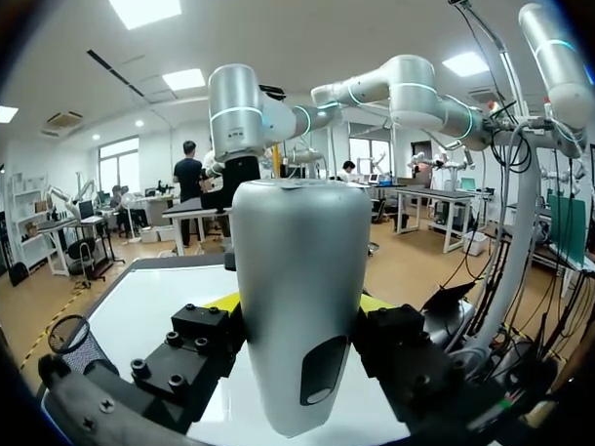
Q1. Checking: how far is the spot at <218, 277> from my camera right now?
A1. 19.3 inches

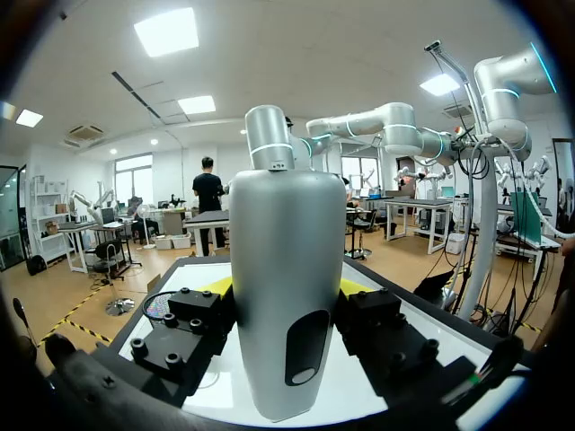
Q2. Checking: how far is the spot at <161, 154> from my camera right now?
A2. 181.5 inches

